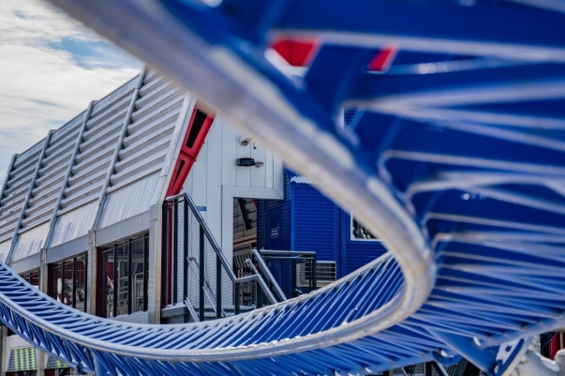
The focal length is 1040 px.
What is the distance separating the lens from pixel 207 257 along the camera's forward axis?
23.4 meters

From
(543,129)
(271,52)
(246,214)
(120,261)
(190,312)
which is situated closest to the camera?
(271,52)

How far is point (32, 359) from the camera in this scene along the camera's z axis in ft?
100

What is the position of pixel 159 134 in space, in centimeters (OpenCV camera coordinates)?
(-300, -131, 2536)

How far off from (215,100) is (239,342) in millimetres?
11302

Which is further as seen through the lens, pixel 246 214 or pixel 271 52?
pixel 246 214

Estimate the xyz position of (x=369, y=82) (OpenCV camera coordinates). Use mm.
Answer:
(406, -491, 4890)

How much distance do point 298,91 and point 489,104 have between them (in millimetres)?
1342

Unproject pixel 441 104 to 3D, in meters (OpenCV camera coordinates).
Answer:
(0.74, -0.39, 4.90)

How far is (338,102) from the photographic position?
4.67 m

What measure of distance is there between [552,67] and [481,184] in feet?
5.72

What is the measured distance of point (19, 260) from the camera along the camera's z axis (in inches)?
1367

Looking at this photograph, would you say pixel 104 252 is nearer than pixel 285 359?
No

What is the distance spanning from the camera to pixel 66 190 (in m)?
31.5

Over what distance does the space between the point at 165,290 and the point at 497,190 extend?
17445 millimetres

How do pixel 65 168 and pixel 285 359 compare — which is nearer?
pixel 285 359

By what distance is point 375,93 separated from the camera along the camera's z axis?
485 cm

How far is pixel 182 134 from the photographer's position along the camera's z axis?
2420 centimetres

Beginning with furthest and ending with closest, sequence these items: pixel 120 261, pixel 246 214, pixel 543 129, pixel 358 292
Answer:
pixel 246 214 > pixel 120 261 > pixel 358 292 > pixel 543 129

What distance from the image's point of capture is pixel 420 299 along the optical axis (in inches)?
358

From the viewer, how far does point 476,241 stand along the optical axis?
24.9 ft

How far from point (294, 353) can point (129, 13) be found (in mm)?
11332

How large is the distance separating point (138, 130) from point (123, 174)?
1271mm
